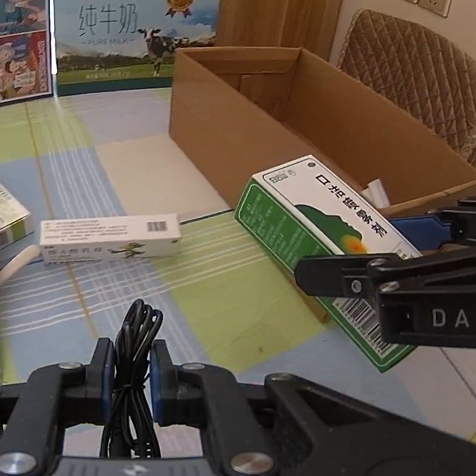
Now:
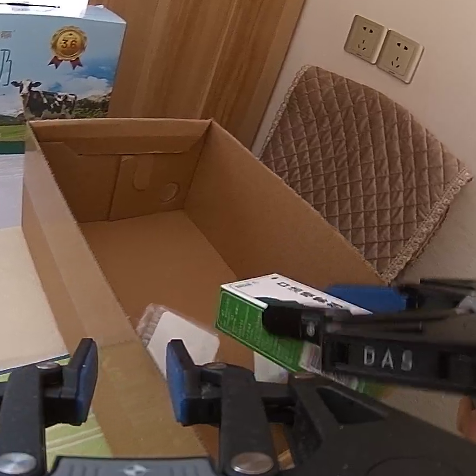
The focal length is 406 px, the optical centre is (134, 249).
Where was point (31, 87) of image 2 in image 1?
[153, 33]
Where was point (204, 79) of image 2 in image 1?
[277, 26]
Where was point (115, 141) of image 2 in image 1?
[236, 63]
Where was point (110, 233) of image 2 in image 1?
hidden
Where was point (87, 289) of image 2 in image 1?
[258, 137]
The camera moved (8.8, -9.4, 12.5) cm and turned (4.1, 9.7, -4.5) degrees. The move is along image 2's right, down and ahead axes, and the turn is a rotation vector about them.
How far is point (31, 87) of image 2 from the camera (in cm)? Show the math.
In image 1: (153, 33)
Lens distortion: too large to triangulate
Depth: about 48.2 cm
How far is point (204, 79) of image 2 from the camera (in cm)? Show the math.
In image 1: (277, 26)
Lens distortion: too large to triangulate
Depth: about 76.5 cm
